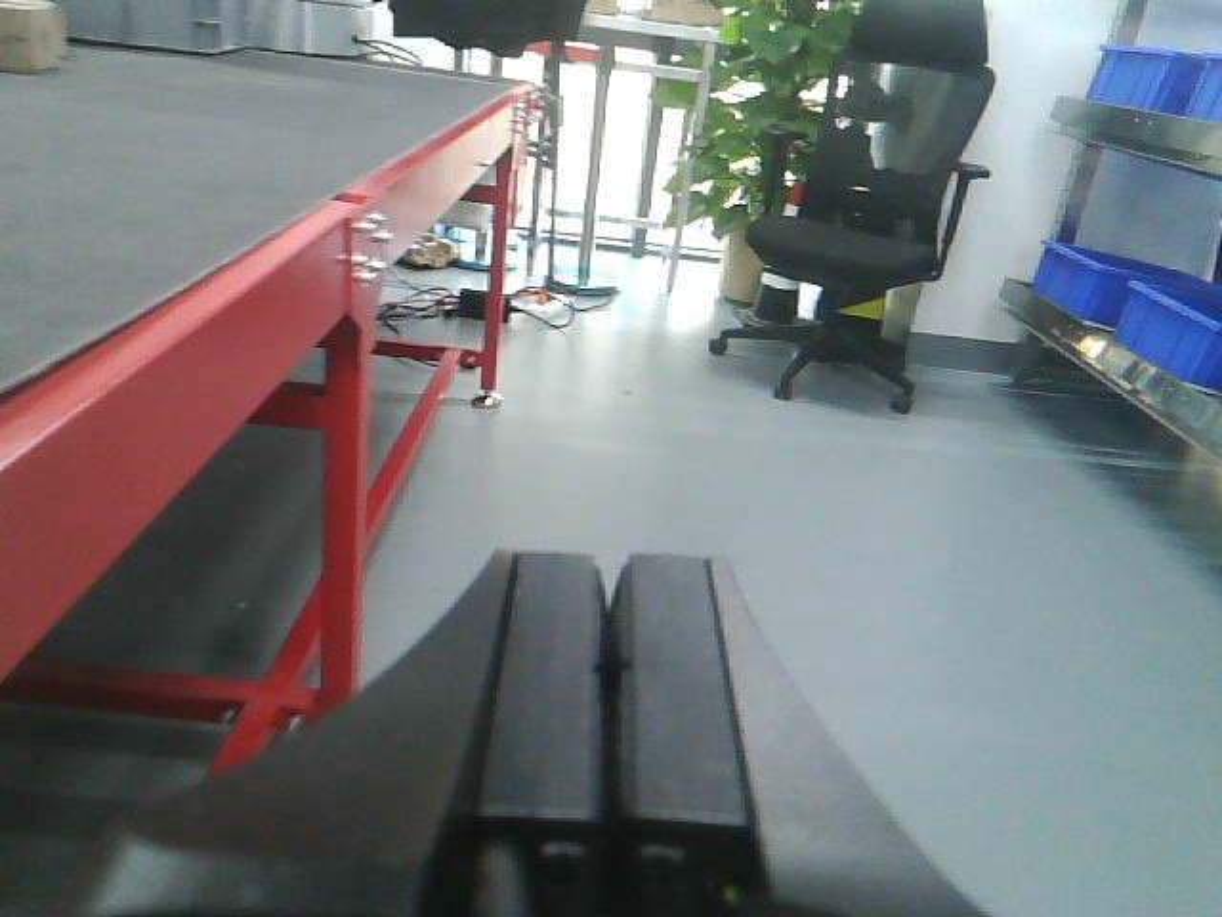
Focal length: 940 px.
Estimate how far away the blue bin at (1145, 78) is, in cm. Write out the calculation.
Actual size ≈ 14.8 cm
Edges: (1141, 108), (1151, 48)
Size in pixels = sqrt((1151 - 1141)^2 + (108 - 48)^2) = 61 px
Distance = focal length * actual size / size in pixels = 940 * 14.8 / 61 = 228.1 cm
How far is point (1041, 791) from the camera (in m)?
1.39
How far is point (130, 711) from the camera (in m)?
1.21
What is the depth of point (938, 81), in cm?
272.6
